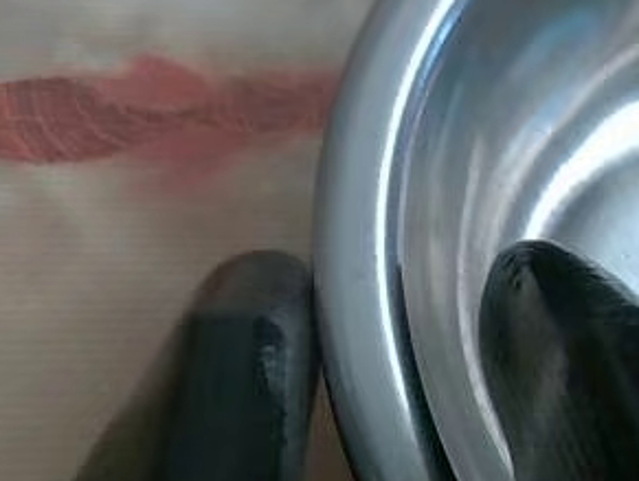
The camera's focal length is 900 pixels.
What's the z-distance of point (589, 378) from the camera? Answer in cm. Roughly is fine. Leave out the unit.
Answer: 7
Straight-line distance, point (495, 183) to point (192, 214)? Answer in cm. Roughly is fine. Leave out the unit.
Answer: 5
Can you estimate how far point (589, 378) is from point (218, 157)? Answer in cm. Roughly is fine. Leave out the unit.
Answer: 8
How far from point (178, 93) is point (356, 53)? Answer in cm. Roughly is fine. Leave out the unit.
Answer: 4
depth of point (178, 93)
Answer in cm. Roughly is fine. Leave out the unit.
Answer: 14
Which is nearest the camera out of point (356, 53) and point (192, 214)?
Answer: point (356, 53)
